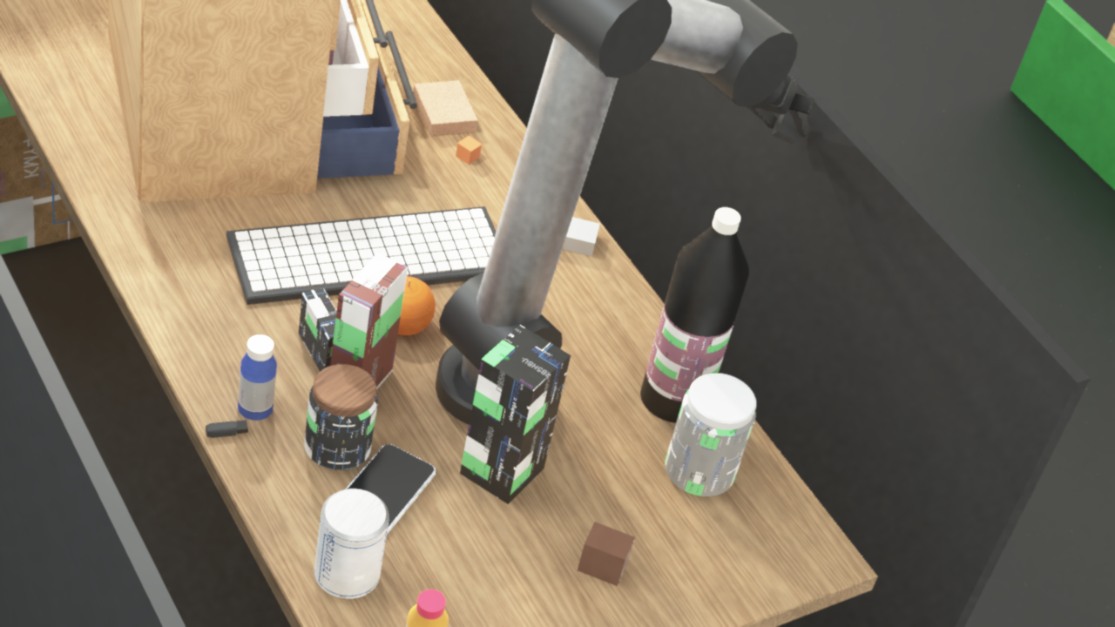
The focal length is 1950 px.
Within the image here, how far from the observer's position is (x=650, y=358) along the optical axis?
2434mm

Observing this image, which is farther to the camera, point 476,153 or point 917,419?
point 476,153

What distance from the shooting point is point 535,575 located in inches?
88.26

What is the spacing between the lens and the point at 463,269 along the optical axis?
8.437 feet

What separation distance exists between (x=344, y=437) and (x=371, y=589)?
18.8cm

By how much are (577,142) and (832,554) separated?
1.970 ft

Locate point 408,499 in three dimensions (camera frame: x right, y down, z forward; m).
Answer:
(-0.174, 0.218, 2.282)

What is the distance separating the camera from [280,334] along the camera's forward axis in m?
2.452

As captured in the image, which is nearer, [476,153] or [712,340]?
[712,340]

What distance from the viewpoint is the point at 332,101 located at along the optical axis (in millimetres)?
2573

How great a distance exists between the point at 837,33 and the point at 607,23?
2.586 metres

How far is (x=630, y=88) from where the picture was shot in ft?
9.563

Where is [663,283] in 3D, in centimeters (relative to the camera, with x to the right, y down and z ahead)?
(16.1, -4.6, 296.9)

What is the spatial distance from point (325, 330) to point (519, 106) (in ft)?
3.184

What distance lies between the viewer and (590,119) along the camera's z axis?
2.129 metres

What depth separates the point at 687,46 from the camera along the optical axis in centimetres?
215.8

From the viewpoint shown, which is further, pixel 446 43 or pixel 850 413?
pixel 446 43
